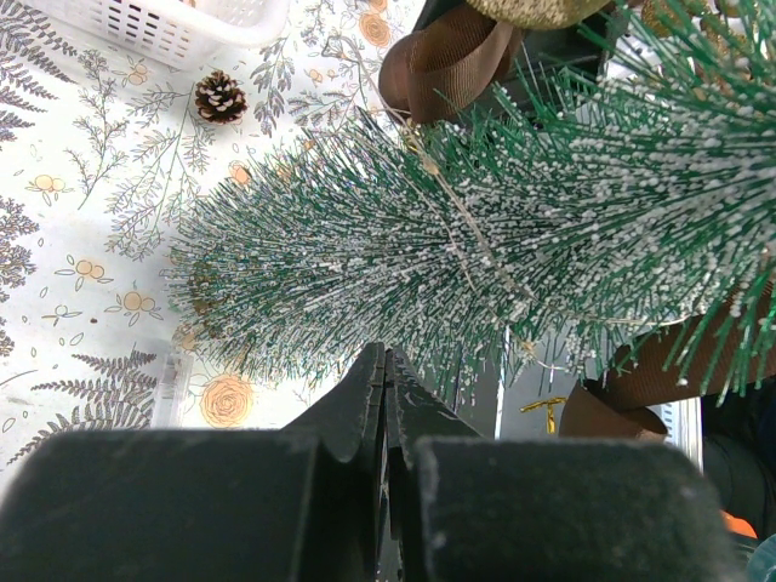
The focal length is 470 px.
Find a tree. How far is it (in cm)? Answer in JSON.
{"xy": [461, 230], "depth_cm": 14.3}
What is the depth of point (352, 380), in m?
0.110
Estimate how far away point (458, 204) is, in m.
0.142
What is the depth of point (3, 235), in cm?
29.2
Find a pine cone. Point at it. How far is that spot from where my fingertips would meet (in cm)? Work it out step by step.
Where the fingertips would meet: at (383, 356), depth ≈ 14.9 cm
Pine cone: at (221, 95), depth ≈ 35.9 cm
Ahead = object depth - fingertip depth = 35.9 - 14.9 = 21.0 cm
Right of the fingertips ≈ -12.7 cm
Down from the fingertips ≈ -17.2 cm
Distance = √(ahead² + right² + down²) = √(21.0² + (-12.7)² + (-17.2)²) = 30.0 cm
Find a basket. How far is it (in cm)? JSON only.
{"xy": [182, 24], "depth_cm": 27.7}
